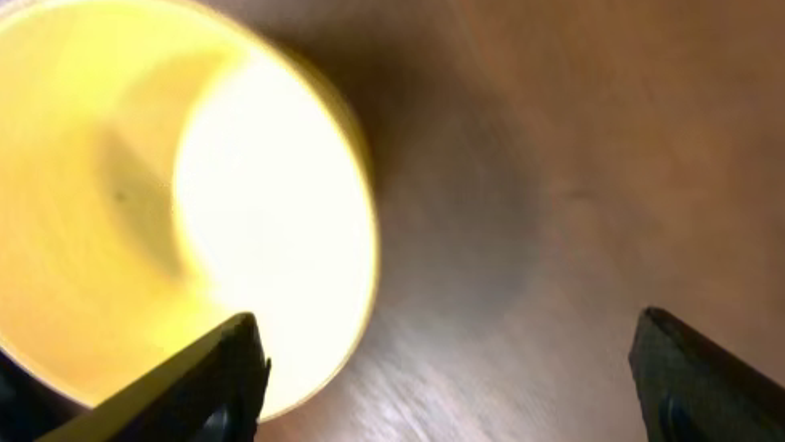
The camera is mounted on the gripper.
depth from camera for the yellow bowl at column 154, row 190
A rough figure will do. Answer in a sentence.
The distance from the camera to the yellow bowl is 174 mm.
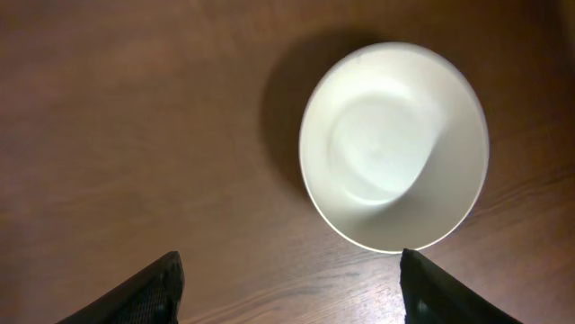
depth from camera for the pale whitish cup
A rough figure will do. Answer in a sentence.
The distance from the camera to the pale whitish cup is 341 mm.
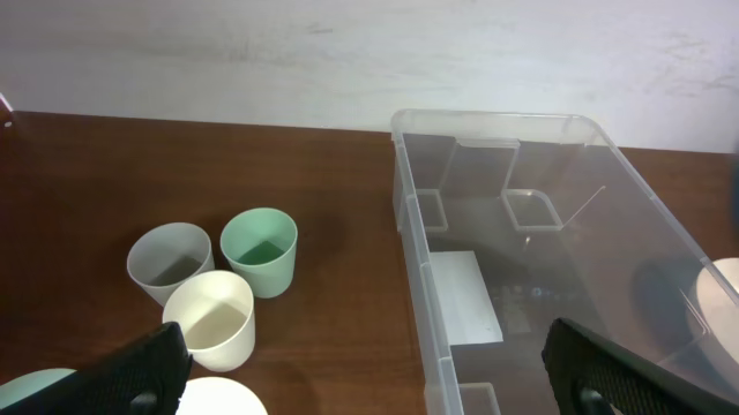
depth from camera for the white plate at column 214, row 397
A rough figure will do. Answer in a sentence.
The distance from the camera to the white plate at column 214, row 397 is 324 mm.
